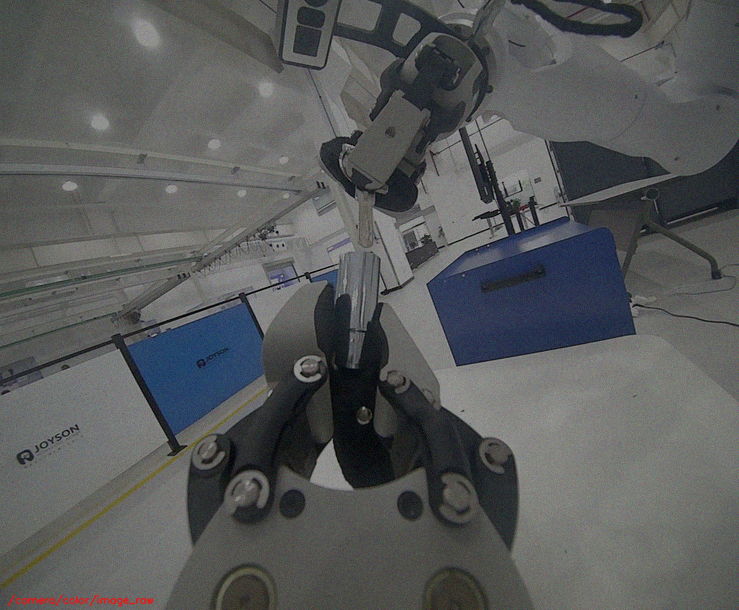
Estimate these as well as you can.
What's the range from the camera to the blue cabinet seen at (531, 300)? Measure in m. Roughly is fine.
0.6
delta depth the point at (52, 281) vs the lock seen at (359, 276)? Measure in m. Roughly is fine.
4.3
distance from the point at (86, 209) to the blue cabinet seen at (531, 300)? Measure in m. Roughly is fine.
6.3
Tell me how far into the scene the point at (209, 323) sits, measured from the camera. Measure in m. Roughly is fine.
3.6
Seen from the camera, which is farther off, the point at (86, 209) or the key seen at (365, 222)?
point at (86, 209)
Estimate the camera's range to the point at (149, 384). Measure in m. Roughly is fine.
3.0
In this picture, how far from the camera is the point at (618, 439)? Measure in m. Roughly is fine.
0.3
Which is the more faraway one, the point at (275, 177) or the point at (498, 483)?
point at (275, 177)
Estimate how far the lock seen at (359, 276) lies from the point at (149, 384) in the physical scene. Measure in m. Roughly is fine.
3.8
